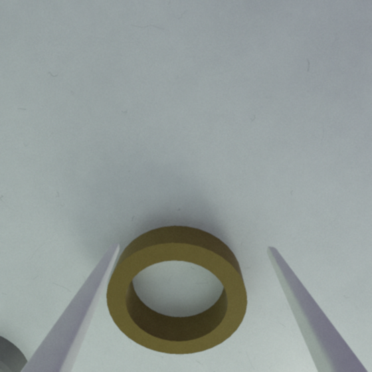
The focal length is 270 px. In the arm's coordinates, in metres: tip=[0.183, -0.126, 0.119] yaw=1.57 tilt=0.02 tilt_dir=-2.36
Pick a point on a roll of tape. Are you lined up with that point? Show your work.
Roll of tape: pixel (171, 327)
Spot straight below the gripper: (193, 196)
Offset right in the image ~ -0.015 m
Offset up in the image ~ -0.114 m
Image right, in the arm's axes = (cos(yaw), sin(yaw)) = (cos(1.57), sin(1.57)) = (0.001, 1.000)
Image up, in the arm's axes = (-sin(yaw), cos(yaw)) = (-1.000, 0.001)
Move = offset right * image right + offset up * image up = -0.015 * (0.001, 1.000) + (-0.114) * (-1.000, 0.001) = (0.114, -0.015) m
Target = tip + move = (0.183, -0.126) + (0.114, -0.015) = (0.297, -0.141) m
Distance to move = sqrt(0.114**2 + (-0.015)**2) = 0.115 m
Lined up (within 0.02 m)? 0.115 >= 0.02, so no
